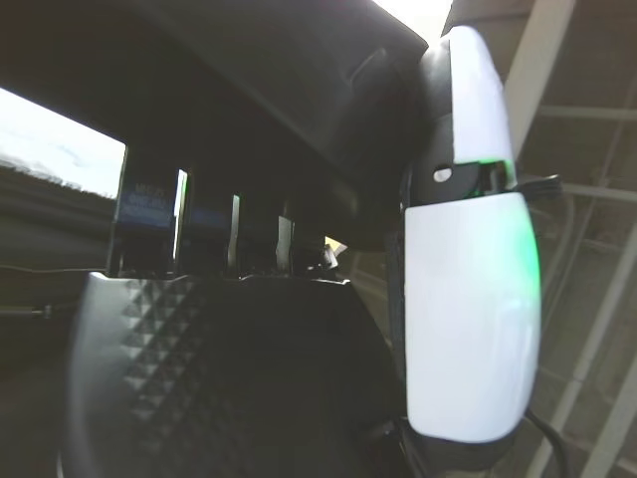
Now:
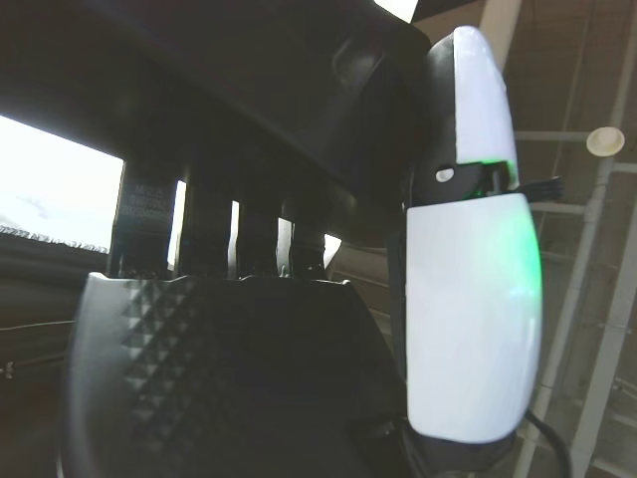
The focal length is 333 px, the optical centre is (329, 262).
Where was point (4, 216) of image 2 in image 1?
[37, 161]
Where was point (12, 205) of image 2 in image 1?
[46, 151]
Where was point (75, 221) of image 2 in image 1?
[105, 171]
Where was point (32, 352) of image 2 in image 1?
[68, 298]
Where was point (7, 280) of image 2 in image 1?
[48, 230]
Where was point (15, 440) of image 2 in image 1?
[51, 377]
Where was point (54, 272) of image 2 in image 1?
[91, 225]
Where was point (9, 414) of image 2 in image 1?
[46, 353]
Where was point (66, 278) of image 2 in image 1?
[102, 232]
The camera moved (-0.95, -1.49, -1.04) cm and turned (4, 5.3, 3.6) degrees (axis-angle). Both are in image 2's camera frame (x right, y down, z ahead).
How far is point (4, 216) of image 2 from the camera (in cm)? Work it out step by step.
Same point in image 1: (37, 161)
Lens distortion: too large to triangulate
Estimated depth ≈ 31.2 cm
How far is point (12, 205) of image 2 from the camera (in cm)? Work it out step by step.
Same point in image 1: (46, 151)
Lens distortion: too large to triangulate
Estimated depth ≈ 31.3 cm
